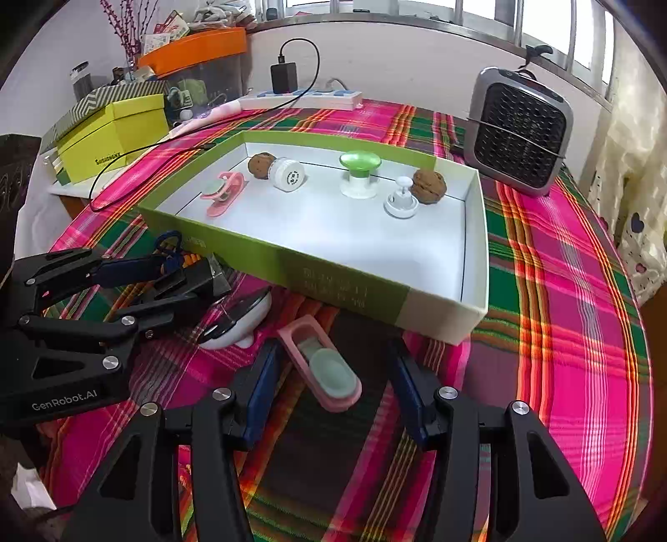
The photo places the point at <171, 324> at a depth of 10.8 centimeters.
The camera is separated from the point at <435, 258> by 16.1 centimeters.
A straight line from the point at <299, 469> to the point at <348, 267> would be 9.4 centimeters long.
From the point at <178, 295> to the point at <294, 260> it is 7.1 centimeters.
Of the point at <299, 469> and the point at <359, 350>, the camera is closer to the point at <299, 469>.
